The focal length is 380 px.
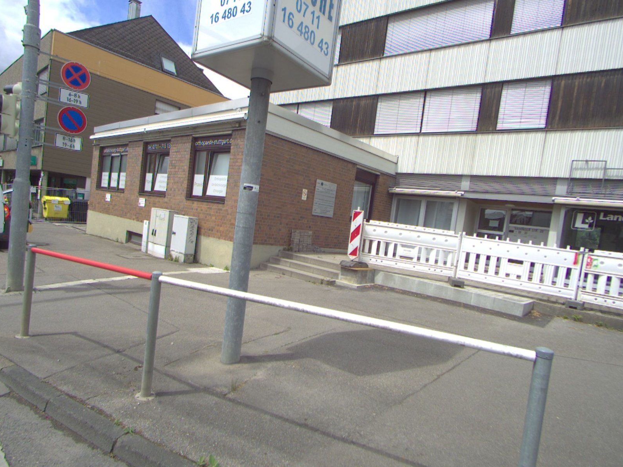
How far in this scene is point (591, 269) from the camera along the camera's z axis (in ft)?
24.9

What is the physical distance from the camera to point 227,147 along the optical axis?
1041 centimetres

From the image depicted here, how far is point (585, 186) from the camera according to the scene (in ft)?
38.9

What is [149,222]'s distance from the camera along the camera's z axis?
1218 cm

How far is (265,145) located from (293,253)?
7117 mm

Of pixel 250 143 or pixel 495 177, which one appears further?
pixel 495 177

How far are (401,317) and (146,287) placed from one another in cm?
457

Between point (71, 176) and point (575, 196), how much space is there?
2709 centimetres

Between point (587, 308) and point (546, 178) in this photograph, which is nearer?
point (587, 308)

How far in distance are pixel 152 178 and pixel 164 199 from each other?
1542 mm

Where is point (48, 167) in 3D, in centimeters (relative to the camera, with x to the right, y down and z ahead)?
(-1585, -383, 2241)

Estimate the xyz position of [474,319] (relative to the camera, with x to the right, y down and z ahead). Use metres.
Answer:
(2.79, 1.43, 6.76)

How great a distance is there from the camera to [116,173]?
50.4 feet

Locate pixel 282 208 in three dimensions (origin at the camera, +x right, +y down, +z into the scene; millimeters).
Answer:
(-817, -657, 10632)

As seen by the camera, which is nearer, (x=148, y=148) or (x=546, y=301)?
(x=546, y=301)

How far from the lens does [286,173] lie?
1068cm

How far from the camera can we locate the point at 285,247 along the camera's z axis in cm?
1093

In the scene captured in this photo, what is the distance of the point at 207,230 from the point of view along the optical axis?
10595 millimetres

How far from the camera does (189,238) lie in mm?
10574

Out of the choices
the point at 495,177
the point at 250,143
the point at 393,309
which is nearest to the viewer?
the point at 250,143

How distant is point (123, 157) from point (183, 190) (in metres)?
5.45

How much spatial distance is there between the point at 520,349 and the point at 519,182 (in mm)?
8993

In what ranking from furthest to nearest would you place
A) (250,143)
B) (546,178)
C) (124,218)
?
(124,218), (546,178), (250,143)
